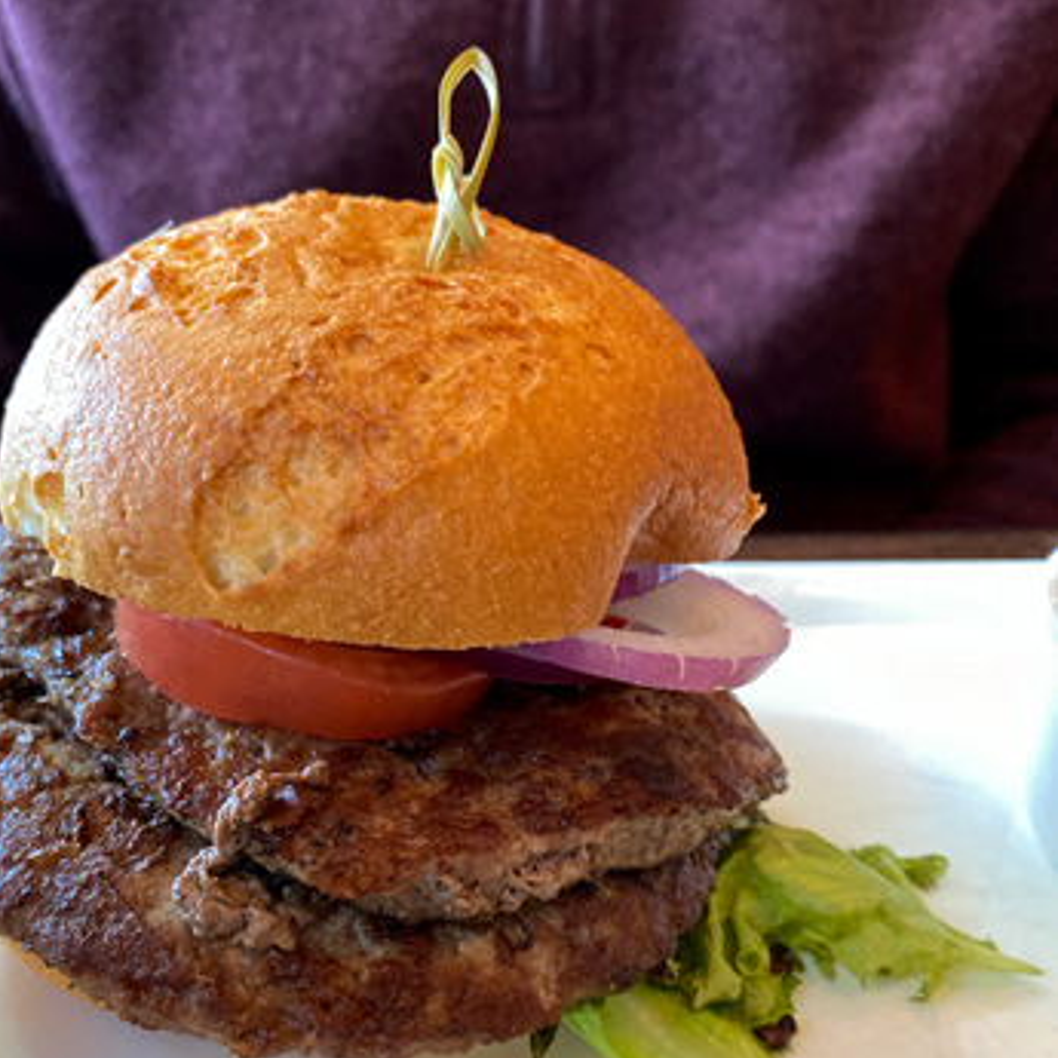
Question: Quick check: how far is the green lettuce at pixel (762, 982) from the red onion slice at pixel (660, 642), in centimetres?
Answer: Roughly 5.5 cm

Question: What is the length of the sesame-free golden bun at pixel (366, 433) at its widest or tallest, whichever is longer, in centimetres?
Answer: Roughly 10.2 cm

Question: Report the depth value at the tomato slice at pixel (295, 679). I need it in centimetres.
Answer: Roughly 26.5 cm

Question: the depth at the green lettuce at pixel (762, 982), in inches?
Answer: Roughly 11.2 in

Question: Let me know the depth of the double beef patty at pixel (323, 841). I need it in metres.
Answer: Roughly 0.257 m

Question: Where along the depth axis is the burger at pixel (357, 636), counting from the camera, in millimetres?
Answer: Roughly 253 mm

